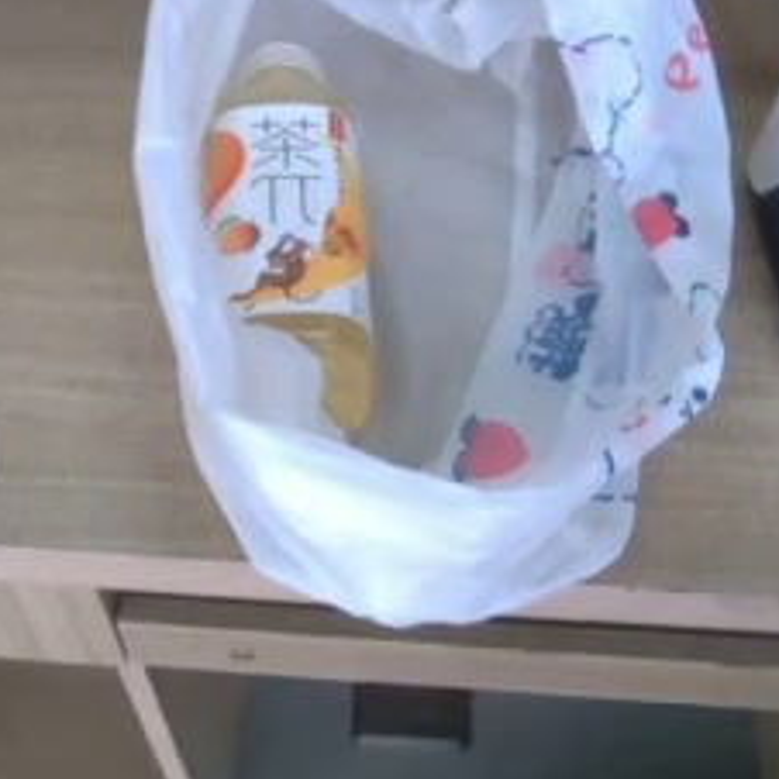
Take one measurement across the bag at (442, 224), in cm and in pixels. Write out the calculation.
Actual size ~ 21.0 cm
Opposite edges: (146, 224), (729, 224)
Size in pixels = 729 - 146 = 583 px
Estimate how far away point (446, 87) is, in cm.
54.0
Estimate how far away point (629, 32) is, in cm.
44.8
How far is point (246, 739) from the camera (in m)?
1.103
